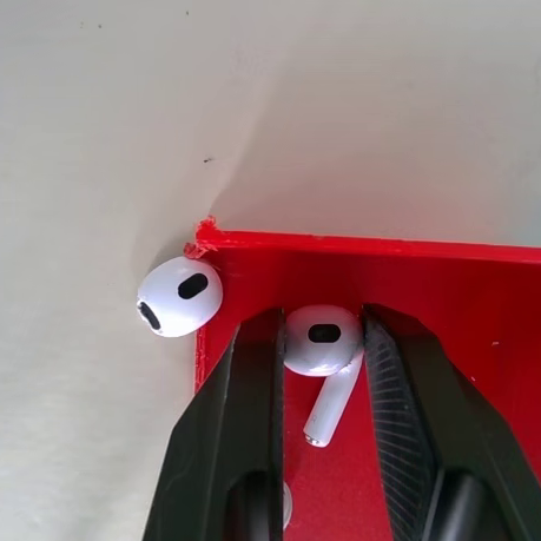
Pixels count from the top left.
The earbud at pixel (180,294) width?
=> 1.8 centimeters
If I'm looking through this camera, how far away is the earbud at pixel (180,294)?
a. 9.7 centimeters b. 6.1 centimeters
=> a
